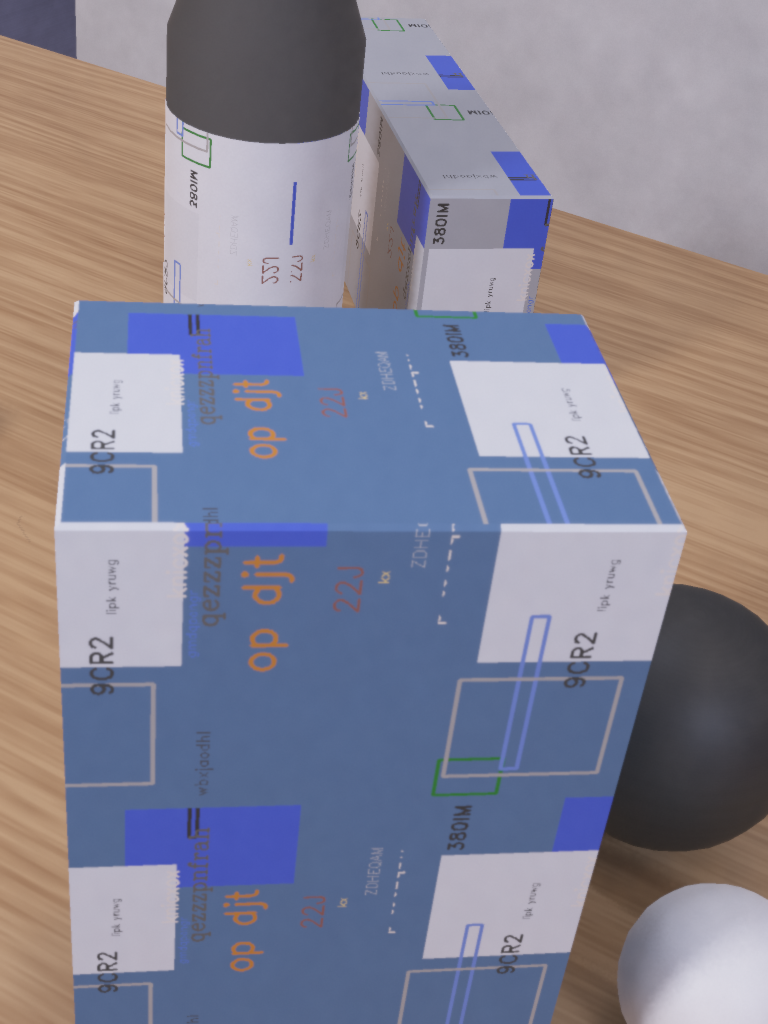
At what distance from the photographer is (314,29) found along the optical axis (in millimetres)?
416

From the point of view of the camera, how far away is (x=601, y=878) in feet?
1.198

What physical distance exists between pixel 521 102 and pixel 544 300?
0.484 meters

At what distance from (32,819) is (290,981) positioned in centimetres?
11.8

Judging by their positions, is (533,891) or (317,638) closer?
(317,638)

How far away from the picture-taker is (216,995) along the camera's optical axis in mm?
268

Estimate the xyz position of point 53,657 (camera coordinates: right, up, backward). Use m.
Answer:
(-0.093, -0.041, -0.410)

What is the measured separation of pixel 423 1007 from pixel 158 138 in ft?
1.739

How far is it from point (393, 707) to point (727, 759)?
133mm

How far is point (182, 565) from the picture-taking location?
207 millimetres

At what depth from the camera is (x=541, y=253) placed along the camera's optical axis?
1.632 feet

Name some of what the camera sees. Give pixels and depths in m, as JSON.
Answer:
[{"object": "box", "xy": [344, 656], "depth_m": 0.221}]

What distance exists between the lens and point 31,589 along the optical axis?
1.419 ft

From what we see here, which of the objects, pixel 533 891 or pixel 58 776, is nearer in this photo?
pixel 533 891

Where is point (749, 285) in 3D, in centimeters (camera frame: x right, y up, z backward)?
(16.2, 10.1, -64.7)

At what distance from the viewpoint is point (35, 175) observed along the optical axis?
2.183 feet

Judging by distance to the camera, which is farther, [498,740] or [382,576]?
[498,740]

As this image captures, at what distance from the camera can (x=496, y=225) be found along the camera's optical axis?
19.18 inches
